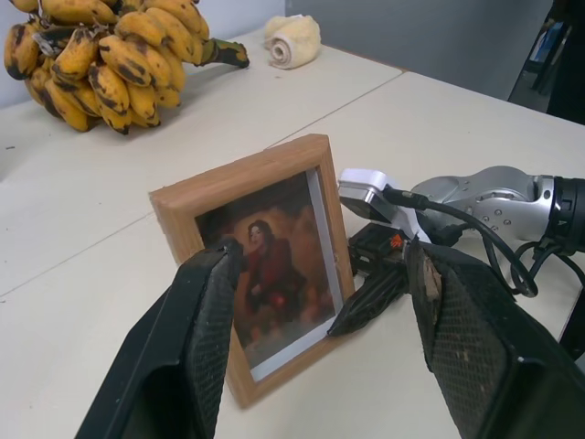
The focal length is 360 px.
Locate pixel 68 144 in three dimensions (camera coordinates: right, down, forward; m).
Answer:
(-0.315, -0.108, 0.503)

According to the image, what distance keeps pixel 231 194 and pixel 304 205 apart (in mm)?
59

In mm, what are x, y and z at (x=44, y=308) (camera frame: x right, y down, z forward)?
(-222, 78, 320)

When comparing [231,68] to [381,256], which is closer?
[381,256]

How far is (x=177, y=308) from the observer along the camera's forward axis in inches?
2.67

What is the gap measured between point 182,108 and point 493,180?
1.546 feet

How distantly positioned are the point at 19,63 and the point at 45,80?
0.035 meters

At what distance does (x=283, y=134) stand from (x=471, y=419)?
0.485m

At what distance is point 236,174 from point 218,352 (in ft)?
0.426

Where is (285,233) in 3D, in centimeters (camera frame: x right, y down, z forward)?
(-0.4, 0.8, 23.2)

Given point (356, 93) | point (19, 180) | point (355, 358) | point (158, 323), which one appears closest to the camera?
point (158, 323)

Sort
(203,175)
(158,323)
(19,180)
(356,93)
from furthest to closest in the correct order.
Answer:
(356,93) → (19,180) → (203,175) → (158,323)

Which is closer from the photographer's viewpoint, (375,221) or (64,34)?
(375,221)

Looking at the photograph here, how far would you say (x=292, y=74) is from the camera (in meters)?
0.678

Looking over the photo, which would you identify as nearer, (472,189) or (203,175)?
(203,175)

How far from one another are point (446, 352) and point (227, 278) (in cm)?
5.3

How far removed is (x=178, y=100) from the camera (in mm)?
529

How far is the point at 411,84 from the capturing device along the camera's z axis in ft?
2.123

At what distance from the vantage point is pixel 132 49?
17.39 inches

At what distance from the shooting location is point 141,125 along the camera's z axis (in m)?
0.530

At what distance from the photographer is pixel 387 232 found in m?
0.307

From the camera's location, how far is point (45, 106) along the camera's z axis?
0.547 m

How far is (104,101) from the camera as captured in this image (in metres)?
0.455
